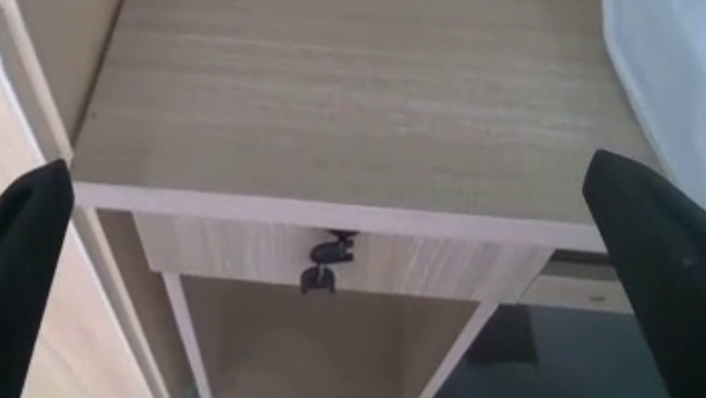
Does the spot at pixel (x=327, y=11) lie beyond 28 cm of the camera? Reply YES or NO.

YES

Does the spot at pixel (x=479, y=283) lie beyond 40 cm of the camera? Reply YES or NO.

YES

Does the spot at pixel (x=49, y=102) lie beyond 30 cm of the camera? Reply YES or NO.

YES

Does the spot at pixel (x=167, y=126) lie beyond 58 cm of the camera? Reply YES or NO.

NO

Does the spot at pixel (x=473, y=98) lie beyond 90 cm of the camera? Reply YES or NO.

NO

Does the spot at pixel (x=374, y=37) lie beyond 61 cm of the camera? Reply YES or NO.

NO

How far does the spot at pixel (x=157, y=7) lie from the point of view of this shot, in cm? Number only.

47.8

